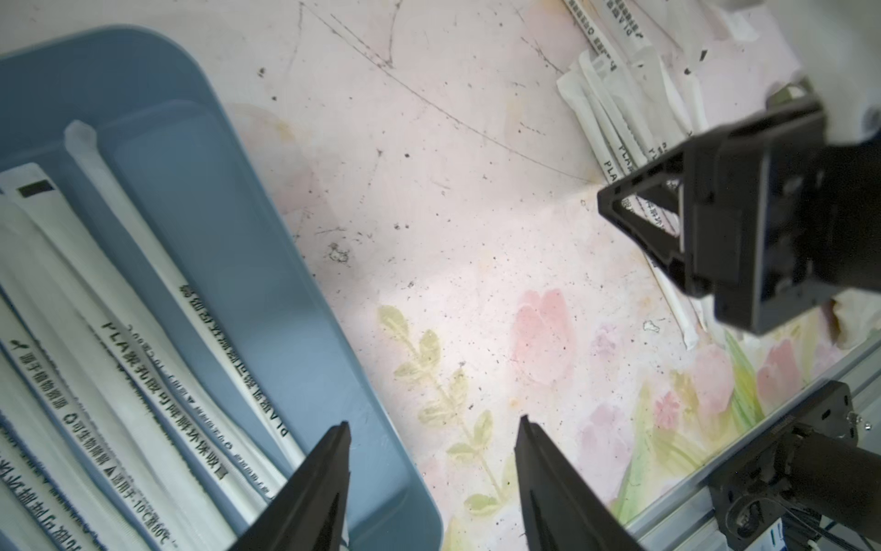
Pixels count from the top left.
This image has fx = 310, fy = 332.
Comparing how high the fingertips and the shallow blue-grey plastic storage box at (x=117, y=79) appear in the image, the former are lower.
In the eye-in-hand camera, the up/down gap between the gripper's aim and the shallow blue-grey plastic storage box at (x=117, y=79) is 9.7 cm up.
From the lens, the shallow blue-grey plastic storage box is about 13.0 cm away.
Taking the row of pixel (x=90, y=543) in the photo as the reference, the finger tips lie above it.
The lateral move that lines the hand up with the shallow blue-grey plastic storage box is 13.5 cm left.
